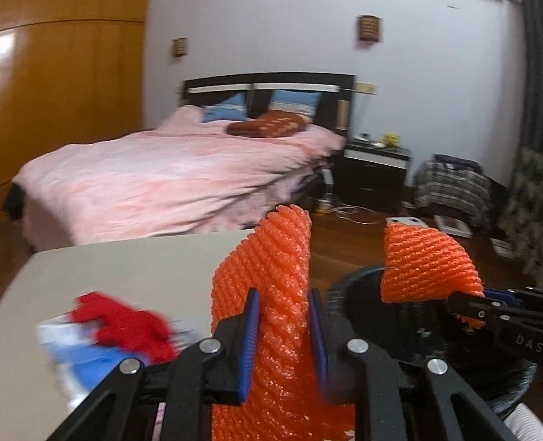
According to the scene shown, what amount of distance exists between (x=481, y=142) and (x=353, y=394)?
2.379 metres

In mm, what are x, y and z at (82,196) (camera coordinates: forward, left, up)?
(639, 564, 77)

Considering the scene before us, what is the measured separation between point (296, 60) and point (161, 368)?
100.27 inches

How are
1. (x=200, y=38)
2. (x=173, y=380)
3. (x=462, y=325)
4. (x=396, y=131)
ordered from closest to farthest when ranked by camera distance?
(x=173, y=380) < (x=462, y=325) < (x=396, y=131) < (x=200, y=38)

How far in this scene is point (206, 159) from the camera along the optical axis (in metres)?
1.052

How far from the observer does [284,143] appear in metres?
1.503

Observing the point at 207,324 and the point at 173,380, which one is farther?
the point at 207,324

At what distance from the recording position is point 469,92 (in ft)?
4.918

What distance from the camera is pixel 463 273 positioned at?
0.537 ft

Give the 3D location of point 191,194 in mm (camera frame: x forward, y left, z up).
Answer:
(819, 257, 84)

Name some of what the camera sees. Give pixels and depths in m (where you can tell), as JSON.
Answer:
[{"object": "beige worktop", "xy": [131, 269], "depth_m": 0.415}, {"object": "orange foam net sleeve", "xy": [273, 329]}]

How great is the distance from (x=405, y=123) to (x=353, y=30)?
933 millimetres

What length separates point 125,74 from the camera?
2.740 metres

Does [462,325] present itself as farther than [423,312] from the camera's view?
No

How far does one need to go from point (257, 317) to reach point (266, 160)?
113.1cm

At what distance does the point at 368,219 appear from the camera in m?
1.772

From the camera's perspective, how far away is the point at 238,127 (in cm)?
174.6

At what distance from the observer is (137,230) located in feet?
2.054
